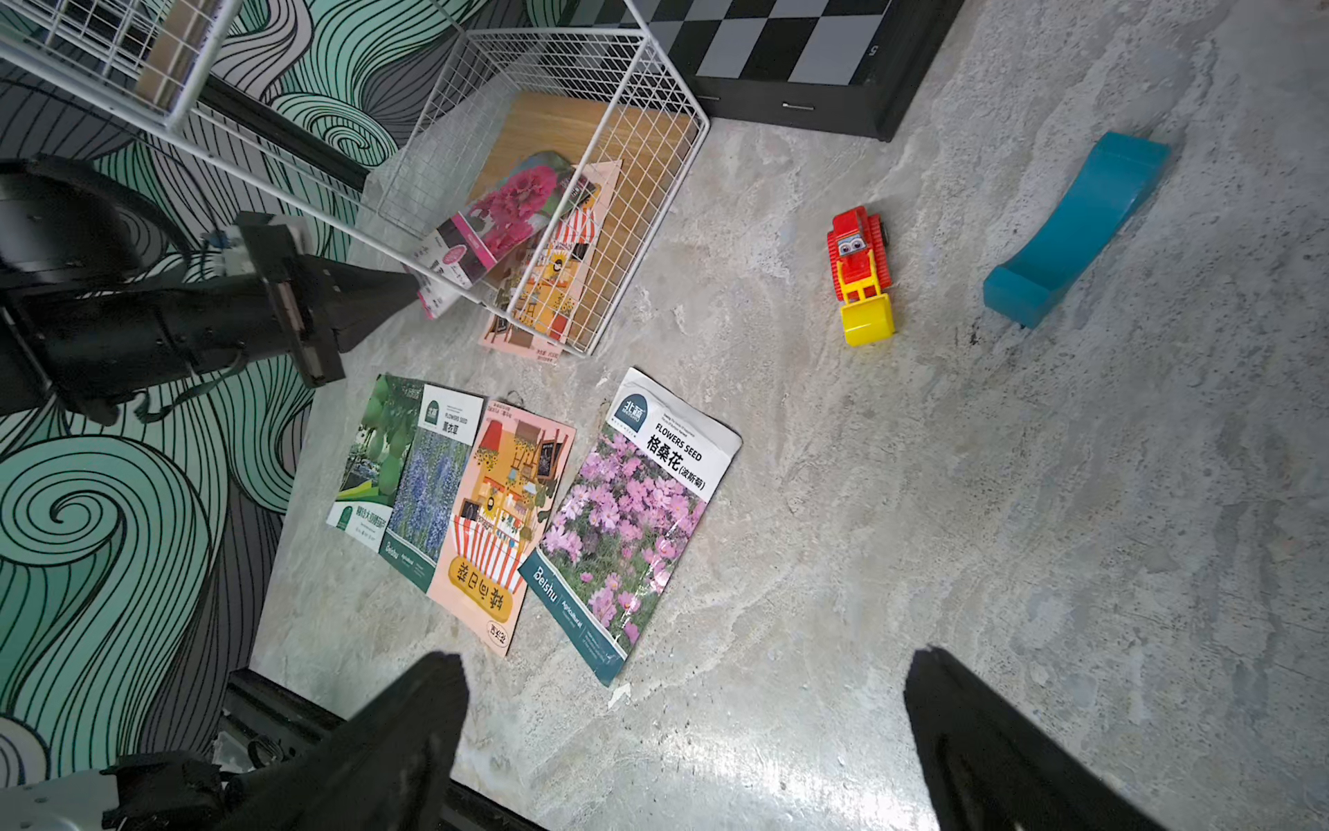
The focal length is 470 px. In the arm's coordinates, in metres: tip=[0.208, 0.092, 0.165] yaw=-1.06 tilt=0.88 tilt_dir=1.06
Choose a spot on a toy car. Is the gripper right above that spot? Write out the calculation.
Toy car: pixel (855, 240)
Spot straight below the gripper: (854, 600)
Gap right in the image: about 0.020 m
Gap up in the image: about 0.173 m
Image right, in the arm's axes = (cos(yaw), sin(yaw)) = (cos(-1.06), sin(-1.06)) = (0.489, -0.872)
Image up, in the arm's axes = (-sin(yaw), cos(yaw)) = (0.872, 0.489)
Move = gap right * image right + gap up * image up = 0.020 * (0.489, -0.872) + 0.173 * (0.872, 0.489) = (0.161, 0.067) m
Goal = tip + move = (0.208, 0.092) + (0.161, 0.067) = (0.369, 0.159) m
Distance to move = sqrt(0.161^2 + 0.067^2) = 0.174 m
Lined up (within 0.02 m)? 0.174 >= 0.02, so no
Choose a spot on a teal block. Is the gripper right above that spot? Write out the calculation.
Teal block: pixel (1026, 284)
Spot straight below the gripper: (854, 600)
Gap right in the image: about 0.088 m
Gap up in the image: about 0.131 m
Image right, in the arm's axes = (cos(yaw), sin(yaw)) = (cos(-1.06), sin(-1.06)) = (0.489, -0.872)
Image up, in the arm's axes = (-sin(yaw), cos(yaw)) = (0.872, 0.489)
Move = gap right * image right + gap up * image up = 0.088 * (0.489, -0.872) + 0.131 * (0.872, 0.489) = (0.157, -0.013) m
Goal = tip + move = (0.208, 0.092) + (0.157, -0.013) = (0.365, 0.079) m
Distance to move = sqrt(0.157^2 + (-0.013)^2) = 0.158 m
Lined up (within 0.02 m)? 0.158 >= 0.02, so no
